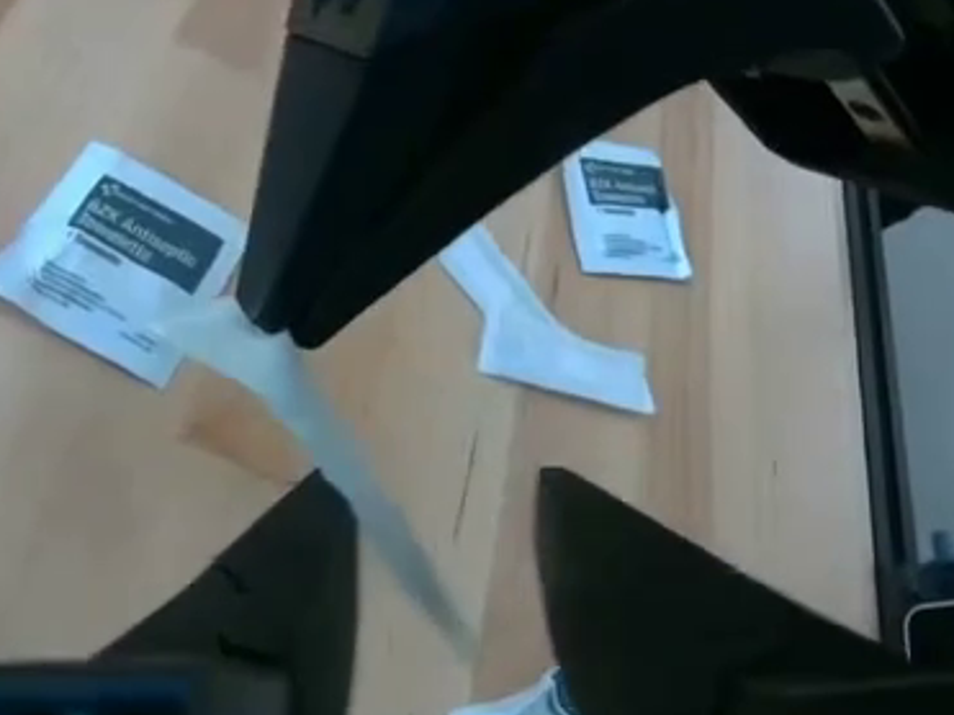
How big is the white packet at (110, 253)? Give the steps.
Real size ≈ 4.6 cm
Opposite edges: (37, 210), (192, 301)
Apparent size = √((192 − 37)² + (301 − 210)²) = 180 px
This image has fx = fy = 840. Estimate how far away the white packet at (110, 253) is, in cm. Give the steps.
Depth = focal length × real size / apparent size = 840 × 4.6 / 180 = 21.5 cm
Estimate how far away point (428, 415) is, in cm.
23.6
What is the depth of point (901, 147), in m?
0.129
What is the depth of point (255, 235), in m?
0.107
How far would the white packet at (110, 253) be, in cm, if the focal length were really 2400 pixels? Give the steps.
Depth = focal length × real size / apparent size = 2400 × 4.6 / 180 = 61.3 cm
